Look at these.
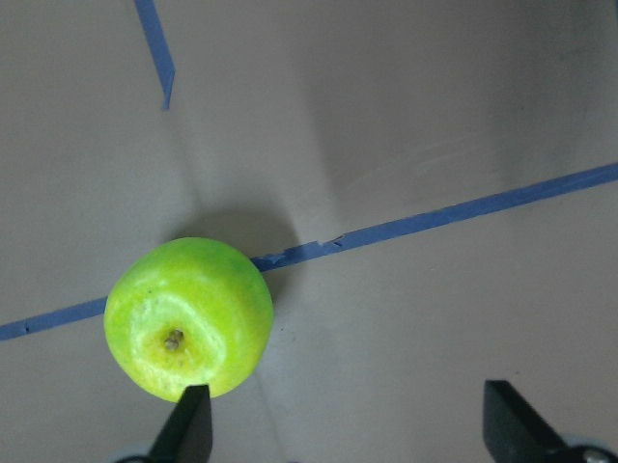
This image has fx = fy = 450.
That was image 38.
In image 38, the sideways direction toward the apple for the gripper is left.
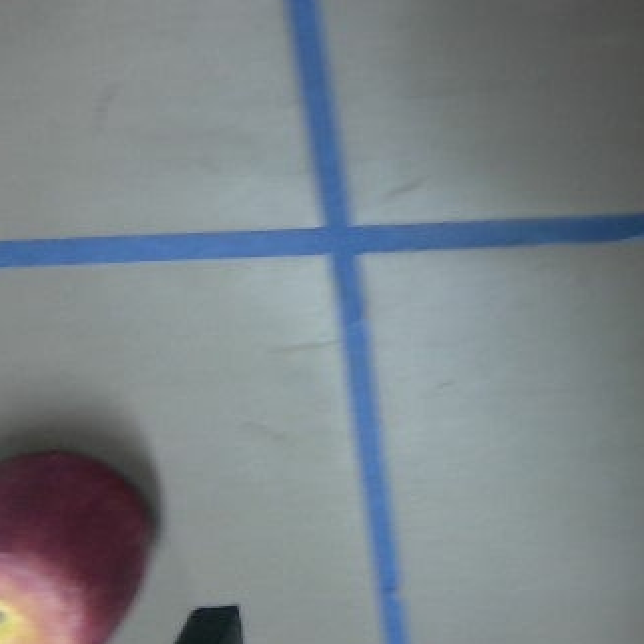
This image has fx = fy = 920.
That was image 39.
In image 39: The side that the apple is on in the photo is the left.
